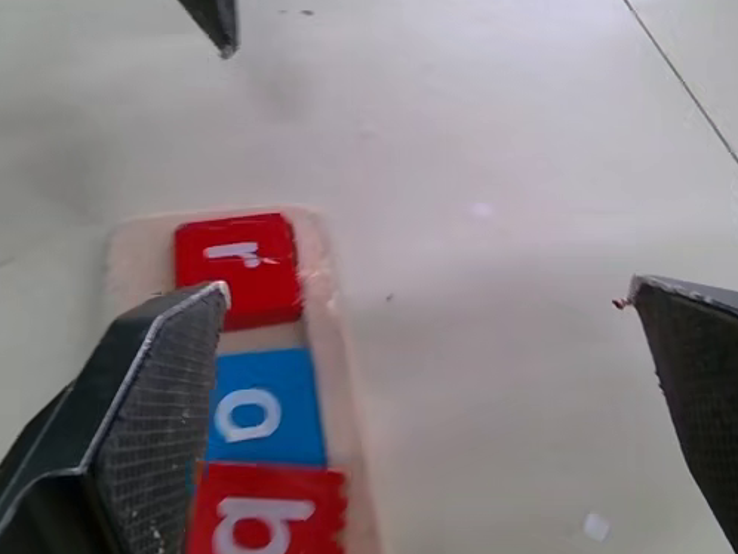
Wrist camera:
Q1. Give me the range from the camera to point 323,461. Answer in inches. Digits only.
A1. 5.3

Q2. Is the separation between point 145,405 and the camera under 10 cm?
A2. yes

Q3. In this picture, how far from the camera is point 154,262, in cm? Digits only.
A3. 16.1

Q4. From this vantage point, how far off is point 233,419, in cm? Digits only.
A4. 13.5

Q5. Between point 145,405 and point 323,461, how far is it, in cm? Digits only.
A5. 7.5

